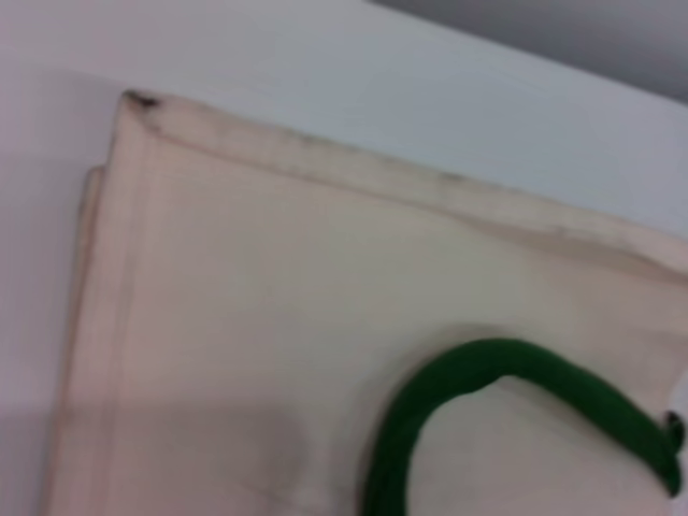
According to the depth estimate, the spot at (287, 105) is thirty-one centimetres from the camera.
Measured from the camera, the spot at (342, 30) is thirty-two centimetres away.
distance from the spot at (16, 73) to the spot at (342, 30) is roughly fifteen centimetres
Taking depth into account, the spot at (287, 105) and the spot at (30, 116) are eleven centimetres apart.
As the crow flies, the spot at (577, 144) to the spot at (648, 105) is seven centimetres.
